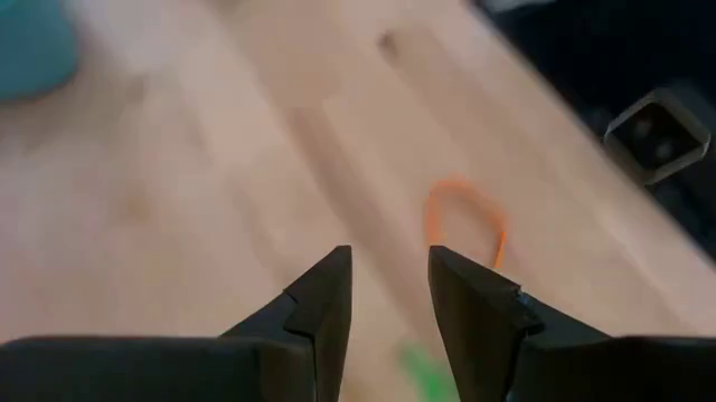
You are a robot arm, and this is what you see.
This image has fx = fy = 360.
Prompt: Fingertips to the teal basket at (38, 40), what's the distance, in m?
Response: 0.249

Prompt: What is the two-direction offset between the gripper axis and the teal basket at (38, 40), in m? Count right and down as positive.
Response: [-0.198, -0.074]

